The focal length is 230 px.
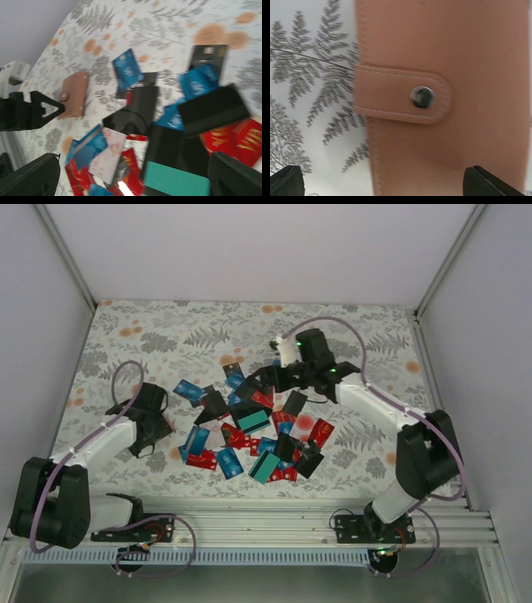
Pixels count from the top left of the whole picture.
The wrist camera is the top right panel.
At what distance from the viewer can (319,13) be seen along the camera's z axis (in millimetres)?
110

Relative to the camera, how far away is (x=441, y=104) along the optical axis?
10.1cm

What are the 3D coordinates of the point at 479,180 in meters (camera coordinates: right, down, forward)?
(0.026, 0.028, 0.080)

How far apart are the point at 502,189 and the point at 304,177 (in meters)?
0.095

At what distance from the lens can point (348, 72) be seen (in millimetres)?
115

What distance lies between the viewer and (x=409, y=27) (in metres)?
0.100

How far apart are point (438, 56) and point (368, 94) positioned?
35 millimetres

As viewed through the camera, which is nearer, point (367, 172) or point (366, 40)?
point (366, 40)

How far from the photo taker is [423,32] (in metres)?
0.100

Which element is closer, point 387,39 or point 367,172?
point 387,39

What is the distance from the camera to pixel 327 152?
4.65 inches

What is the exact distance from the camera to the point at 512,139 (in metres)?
0.111

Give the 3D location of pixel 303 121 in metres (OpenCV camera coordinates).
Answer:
(-0.050, 0.012, 0.115)

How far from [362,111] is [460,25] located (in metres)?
0.056

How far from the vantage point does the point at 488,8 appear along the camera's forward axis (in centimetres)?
10.0

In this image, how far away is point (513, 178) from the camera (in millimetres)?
115

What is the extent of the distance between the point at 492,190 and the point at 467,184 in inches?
0.81

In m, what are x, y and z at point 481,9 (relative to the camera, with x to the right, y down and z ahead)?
(0.034, -0.038, 0.100)

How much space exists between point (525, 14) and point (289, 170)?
0.117 m

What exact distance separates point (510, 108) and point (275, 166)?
0.391 ft
